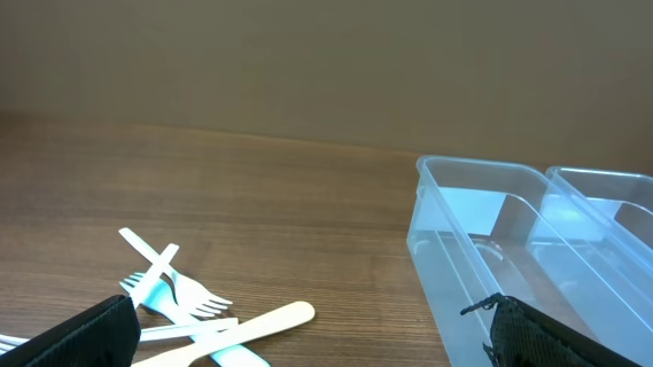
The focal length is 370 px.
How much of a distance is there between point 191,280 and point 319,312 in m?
0.115

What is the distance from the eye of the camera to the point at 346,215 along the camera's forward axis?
1.469 ft

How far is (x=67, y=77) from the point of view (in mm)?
561

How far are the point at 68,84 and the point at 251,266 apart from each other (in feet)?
1.513

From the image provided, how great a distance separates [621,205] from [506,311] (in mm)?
438

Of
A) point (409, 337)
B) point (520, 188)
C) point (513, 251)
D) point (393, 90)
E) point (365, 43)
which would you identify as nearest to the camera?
point (409, 337)

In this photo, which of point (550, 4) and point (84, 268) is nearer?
point (84, 268)

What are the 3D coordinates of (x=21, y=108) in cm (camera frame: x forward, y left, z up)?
(58.5, 49.6, 12.2)

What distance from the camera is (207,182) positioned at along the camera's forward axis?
1.531ft

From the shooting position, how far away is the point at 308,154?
57.5cm

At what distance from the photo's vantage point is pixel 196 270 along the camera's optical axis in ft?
1.106

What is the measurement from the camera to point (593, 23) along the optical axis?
0.538m

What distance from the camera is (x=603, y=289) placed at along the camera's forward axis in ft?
1.066

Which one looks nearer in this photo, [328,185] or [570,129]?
[328,185]

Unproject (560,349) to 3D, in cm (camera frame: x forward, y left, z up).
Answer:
(7.1, -4.4, -3.1)

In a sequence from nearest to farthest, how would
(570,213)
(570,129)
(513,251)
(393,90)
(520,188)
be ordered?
(570,213) → (520,188) → (513,251) → (393,90) → (570,129)

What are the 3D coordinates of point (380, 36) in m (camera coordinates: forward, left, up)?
(0.541, -0.078, 0.214)

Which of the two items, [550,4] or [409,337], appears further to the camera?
[550,4]

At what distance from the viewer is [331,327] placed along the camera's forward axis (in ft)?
0.997

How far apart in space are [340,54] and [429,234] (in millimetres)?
329

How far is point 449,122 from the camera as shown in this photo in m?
0.615

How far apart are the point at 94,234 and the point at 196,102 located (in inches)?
11.53

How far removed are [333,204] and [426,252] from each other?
148 mm
